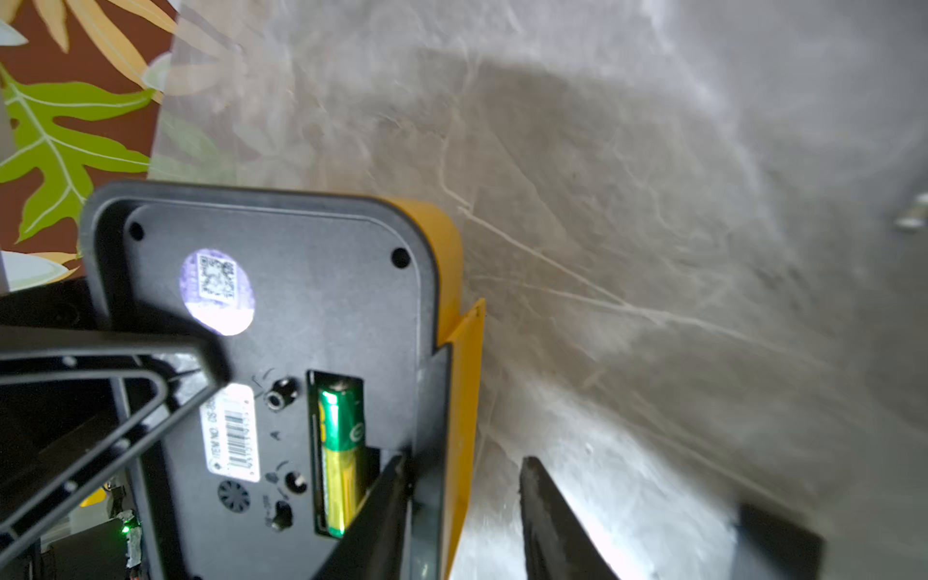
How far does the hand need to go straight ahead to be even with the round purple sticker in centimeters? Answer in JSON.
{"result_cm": 1.6}
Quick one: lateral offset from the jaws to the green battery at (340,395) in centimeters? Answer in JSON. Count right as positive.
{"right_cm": -3.4}
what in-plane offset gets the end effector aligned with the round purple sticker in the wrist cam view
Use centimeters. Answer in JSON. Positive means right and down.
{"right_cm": -6.8, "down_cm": -4.6}
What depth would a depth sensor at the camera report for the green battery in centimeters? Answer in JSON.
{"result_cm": 8.9}
